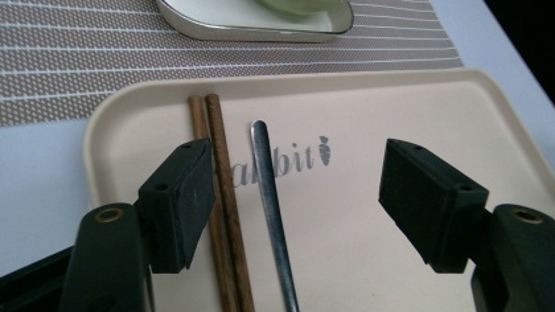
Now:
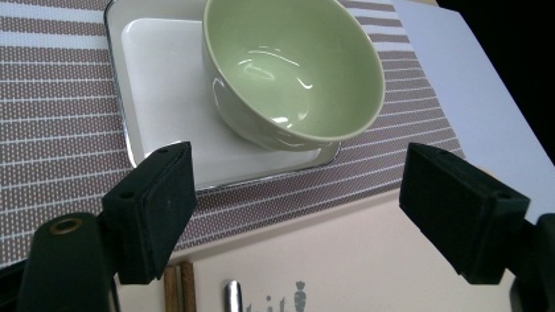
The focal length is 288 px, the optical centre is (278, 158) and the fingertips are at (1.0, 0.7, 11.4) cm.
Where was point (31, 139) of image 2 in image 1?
out of view
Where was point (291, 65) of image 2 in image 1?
out of view
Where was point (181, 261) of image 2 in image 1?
[208, 93]
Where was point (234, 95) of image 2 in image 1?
out of view
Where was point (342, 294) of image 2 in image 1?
[364, 154]
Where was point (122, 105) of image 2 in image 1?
out of view
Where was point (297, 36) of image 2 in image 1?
out of view
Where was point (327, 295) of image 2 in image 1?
[349, 152]
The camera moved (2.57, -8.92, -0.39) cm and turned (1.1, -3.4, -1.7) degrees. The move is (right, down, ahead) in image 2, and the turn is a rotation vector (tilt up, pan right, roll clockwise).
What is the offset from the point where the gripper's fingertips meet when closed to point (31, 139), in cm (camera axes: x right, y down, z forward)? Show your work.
Match in image 1: out of view, so can't triangulate
Estimated depth ≈ 15.6 cm
Right of the camera ≈ -13.6 cm
Down from the camera ≈ -1.1 cm
From the fingertips = (right, down, depth) - fingertips = (-13.6, -1.1, 15.6) - (1.0, 0.7, 11.4) = (-14.6, -1.8, 4.2) cm
Would closing now pinch that exact spot? no
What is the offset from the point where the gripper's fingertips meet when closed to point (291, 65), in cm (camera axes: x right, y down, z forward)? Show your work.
Match in image 1: out of view, so can't triangulate
Estimated depth ≈ 23.3 cm
Right of the camera = (x - centre x) · depth / focal length = (291 - 278) · 23.3 / 288 = 1.1 cm
Down from the camera = (y - centre y) · depth / focal length = (65 - 158) · 23.3 / 288 = -7.5 cm
From the fingertips = (right, down, depth) - fingertips = (1.1, -7.5, 23.3) - (1.0, 0.7, 11.4) = (0.1, -8.2, 11.9) cm
Would closing now pinch that exact spot? no
